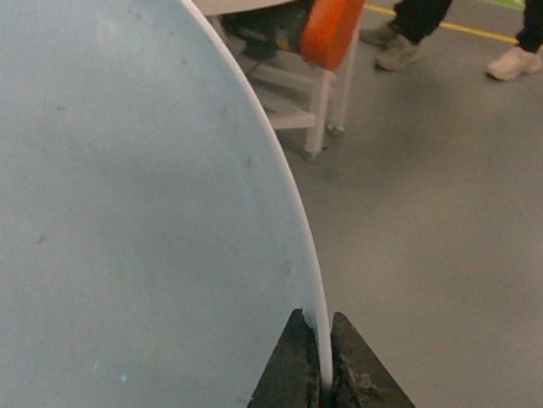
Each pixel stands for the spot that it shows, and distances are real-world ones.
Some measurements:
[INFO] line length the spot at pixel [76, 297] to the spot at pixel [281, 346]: 6 cm
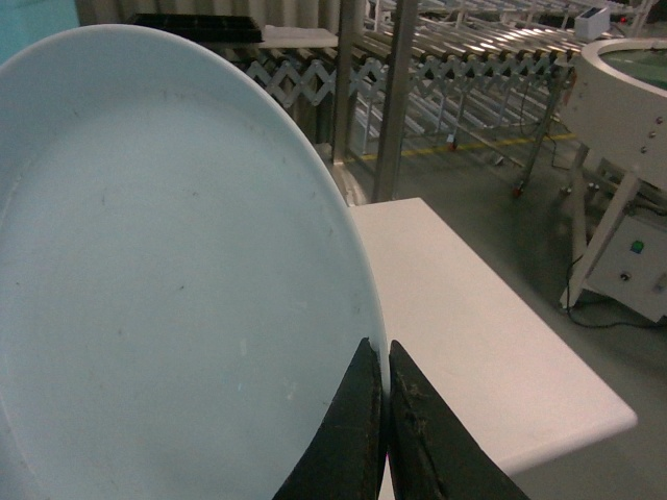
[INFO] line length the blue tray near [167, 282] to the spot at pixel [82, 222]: 4 cm
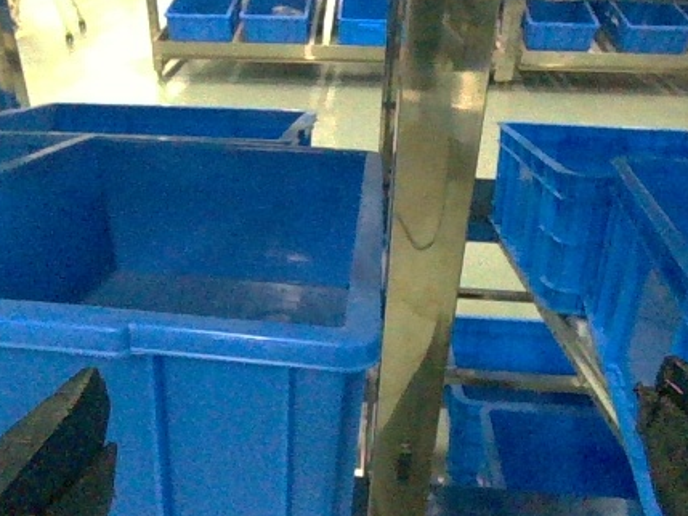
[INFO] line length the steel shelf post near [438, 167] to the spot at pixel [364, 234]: 15 cm
